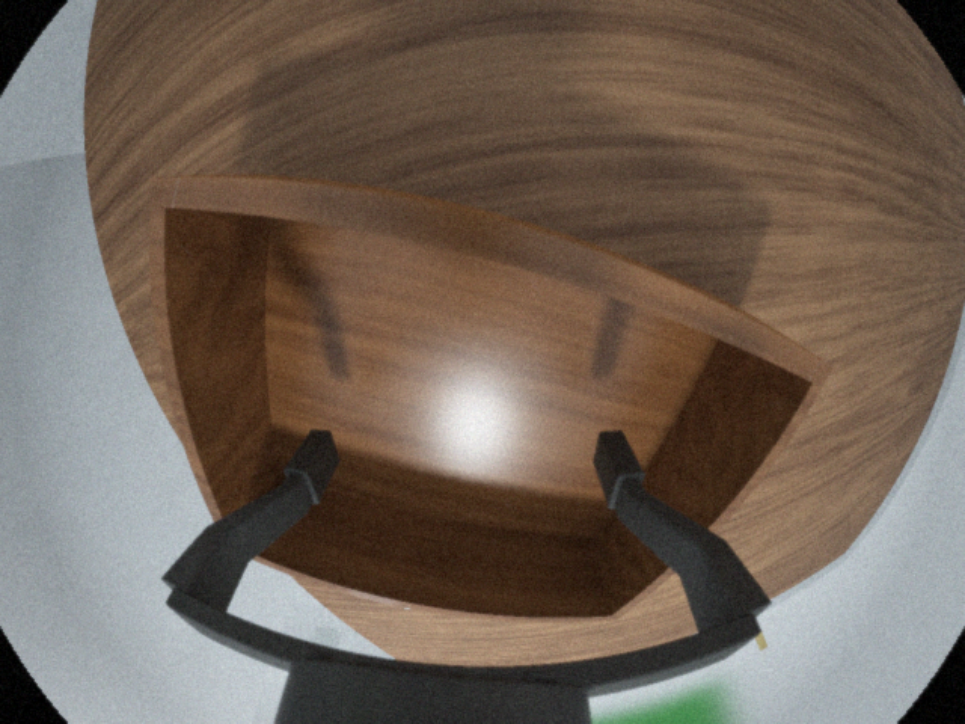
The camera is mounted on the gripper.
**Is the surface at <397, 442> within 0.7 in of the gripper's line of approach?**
No

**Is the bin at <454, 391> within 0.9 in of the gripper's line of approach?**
Yes

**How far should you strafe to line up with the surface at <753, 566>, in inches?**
right 11.6

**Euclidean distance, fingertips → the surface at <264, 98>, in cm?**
15.5

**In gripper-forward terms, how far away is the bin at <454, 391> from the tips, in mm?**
27

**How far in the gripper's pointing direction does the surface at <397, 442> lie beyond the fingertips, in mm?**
27

